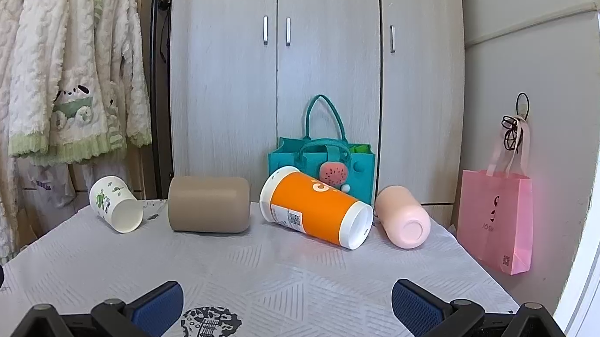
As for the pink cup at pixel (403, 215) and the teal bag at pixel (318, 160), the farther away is the teal bag.
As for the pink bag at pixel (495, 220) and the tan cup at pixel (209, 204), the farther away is the pink bag.
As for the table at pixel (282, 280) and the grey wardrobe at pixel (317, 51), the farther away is the grey wardrobe.
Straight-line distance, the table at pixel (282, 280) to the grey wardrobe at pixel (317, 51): 886mm.
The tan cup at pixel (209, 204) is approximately 75mm in width.
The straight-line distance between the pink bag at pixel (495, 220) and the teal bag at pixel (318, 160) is 554mm.
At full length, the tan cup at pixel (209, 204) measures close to 108mm.
